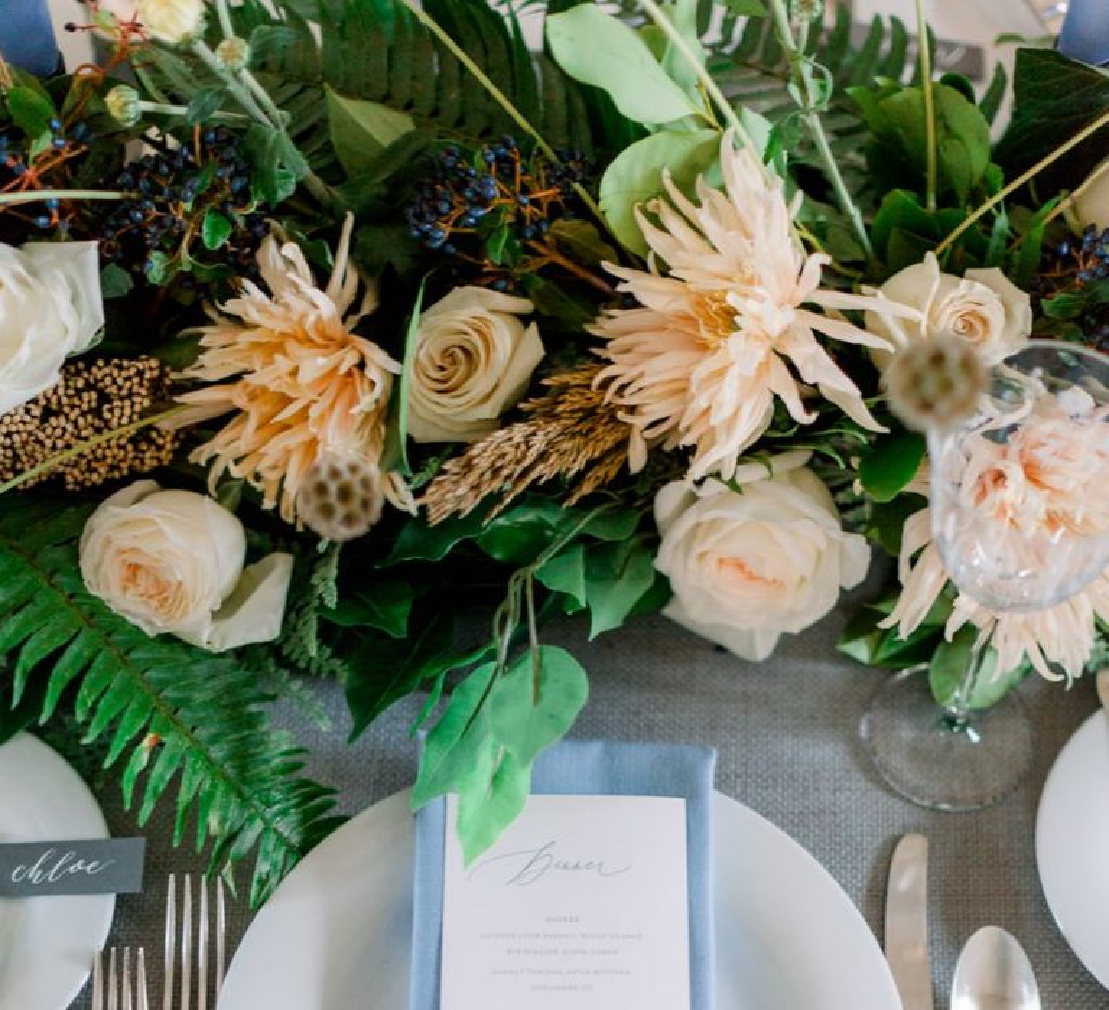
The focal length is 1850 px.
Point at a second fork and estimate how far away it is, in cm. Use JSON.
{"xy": [194, 945], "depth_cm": 79.4}
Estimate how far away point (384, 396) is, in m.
0.743
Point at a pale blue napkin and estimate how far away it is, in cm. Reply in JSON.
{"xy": [585, 781], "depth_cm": 79.5}
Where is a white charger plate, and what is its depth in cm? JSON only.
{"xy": [370, 925], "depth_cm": 77.8}
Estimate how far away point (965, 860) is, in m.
0.817
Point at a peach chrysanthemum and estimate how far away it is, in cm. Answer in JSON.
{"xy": [727, 321], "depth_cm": 70.9}
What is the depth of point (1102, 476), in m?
0.682
